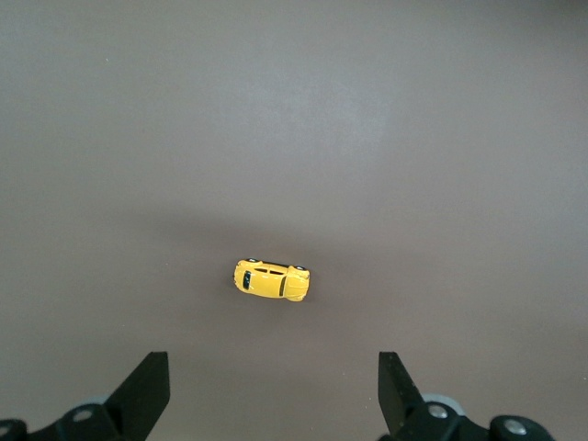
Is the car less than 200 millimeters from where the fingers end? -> no
